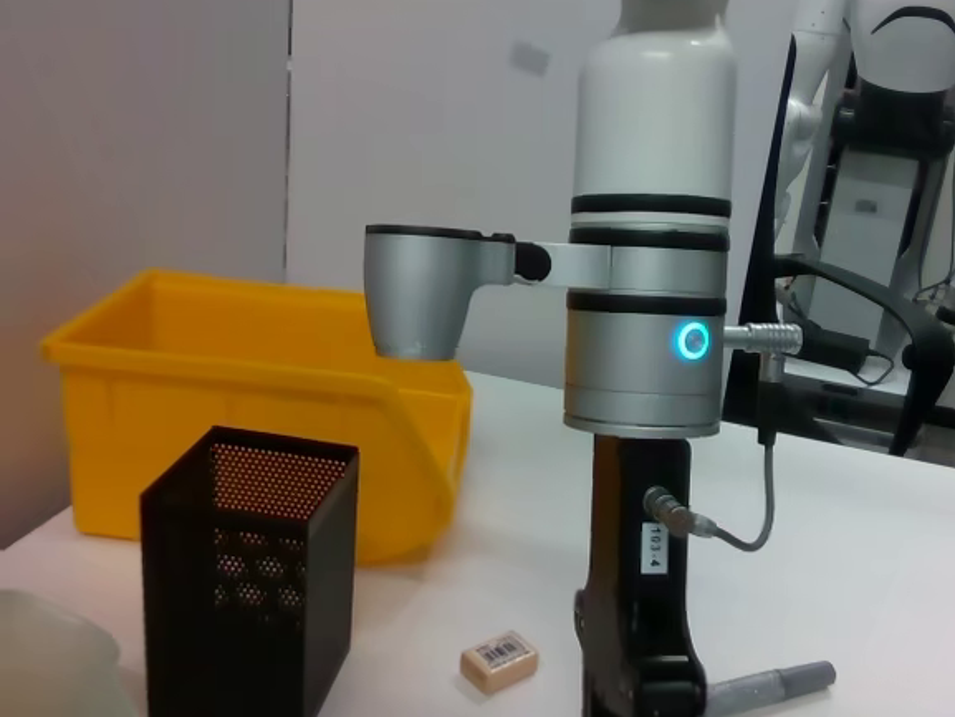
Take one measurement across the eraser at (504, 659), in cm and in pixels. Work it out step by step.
Actual span ~ 3.5 cm
Edges: (467, 678), (532, 646)
Span in pixels = sqrt((532 - 467)**2 + (678 - 646)**2) = 72 px
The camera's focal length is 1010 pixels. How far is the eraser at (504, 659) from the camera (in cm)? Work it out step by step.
Depth = focal length * actual span / span in pixels = 1010 * 3.5 / 72 = 49.1 cm
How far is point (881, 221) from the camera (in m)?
2.409
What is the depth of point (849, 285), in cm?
146.9
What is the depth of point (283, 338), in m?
0.643
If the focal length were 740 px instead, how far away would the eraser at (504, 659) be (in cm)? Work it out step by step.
Depth = focal length * actual span / span in pixels = 740 * 3.5 / 72 = 36.0 cm
